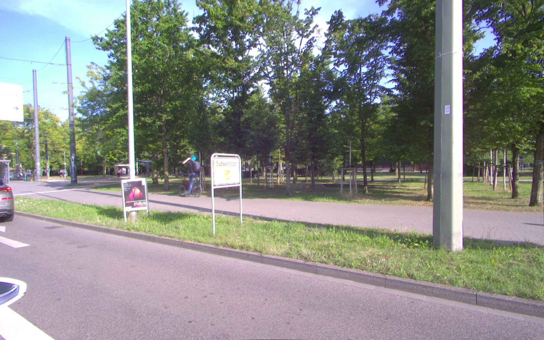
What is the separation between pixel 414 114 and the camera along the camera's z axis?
31.7 ft

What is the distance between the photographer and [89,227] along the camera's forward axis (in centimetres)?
796

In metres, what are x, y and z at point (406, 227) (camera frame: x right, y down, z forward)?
(3.05, 1.13, 6.33)

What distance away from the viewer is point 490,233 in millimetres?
5550

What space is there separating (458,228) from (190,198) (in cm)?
1080

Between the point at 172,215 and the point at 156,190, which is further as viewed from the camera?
the point at 156,190

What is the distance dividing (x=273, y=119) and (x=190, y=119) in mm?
8283

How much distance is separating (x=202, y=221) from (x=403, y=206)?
6590mm

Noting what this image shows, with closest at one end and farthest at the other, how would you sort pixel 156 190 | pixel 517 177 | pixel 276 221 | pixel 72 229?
pixel 276 221 → pixel 72 229 → pixel 517 177 → pixel 156 190

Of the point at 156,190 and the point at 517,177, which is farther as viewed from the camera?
the point at 156,190

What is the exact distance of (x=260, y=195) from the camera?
13444mm

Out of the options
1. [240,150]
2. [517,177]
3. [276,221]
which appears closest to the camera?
[276,221]

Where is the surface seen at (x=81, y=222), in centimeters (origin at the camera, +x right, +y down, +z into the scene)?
(-576, 137, 838)

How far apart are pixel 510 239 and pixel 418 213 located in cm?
265

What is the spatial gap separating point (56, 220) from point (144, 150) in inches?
442

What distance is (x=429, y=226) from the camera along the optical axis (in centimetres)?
634

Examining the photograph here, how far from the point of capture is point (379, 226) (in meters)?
6.48

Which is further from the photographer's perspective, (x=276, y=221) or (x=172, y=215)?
(x=172, y=215)

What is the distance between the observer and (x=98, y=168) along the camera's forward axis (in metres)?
76.7

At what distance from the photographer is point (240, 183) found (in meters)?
6.81

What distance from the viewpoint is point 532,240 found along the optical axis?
508 cm

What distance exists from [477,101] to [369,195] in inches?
220

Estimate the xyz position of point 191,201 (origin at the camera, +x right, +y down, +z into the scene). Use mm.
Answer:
(-3355, 1068, 11555)
